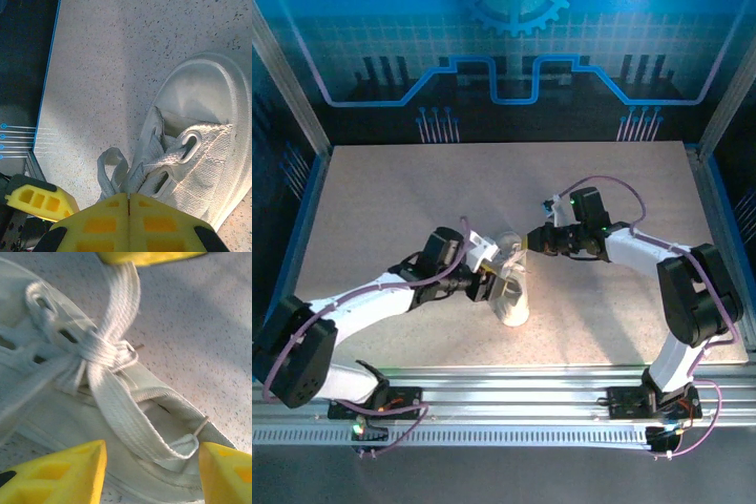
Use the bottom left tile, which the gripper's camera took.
Estimate the gripper-frame move that brings the fingertips to the sneaker at x=7, y=283. Answer in a sentence.
In the end effector's own frame, reaching the sneaker at x=7, y=283 takes a move of 9.8 centimetres left, 6.7 centimetres up and 8.1 centimetres forward.
